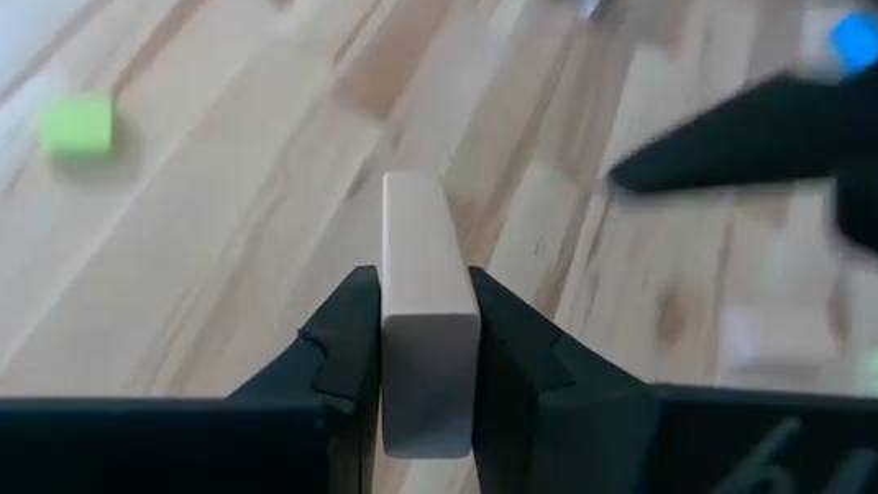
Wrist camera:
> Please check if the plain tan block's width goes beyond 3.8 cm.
No
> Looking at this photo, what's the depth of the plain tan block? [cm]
8.1 cm
